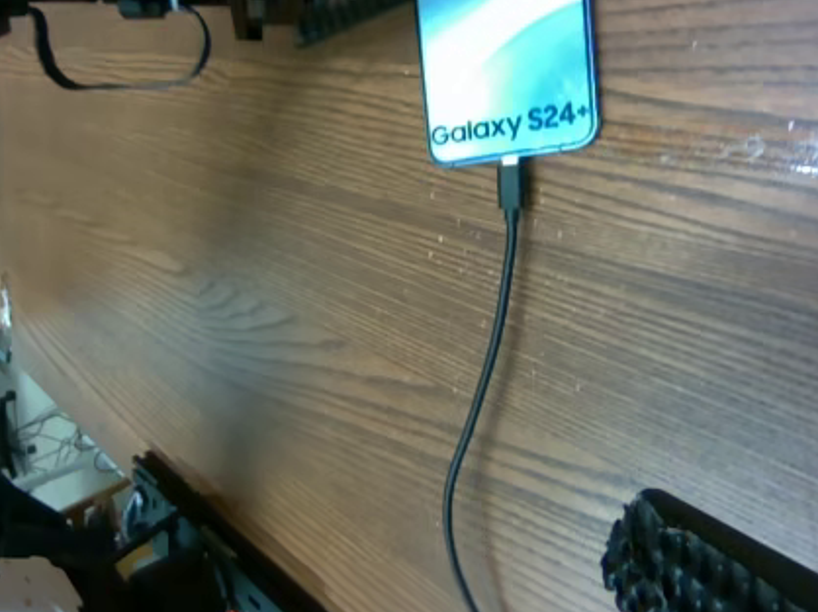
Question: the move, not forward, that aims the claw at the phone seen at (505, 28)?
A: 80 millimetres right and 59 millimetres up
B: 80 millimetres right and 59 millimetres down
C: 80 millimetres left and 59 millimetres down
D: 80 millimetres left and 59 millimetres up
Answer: A: 80 millimetres right and 59 millimetres up

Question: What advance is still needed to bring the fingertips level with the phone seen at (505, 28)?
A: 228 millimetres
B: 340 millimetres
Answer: A: 228 millimetres

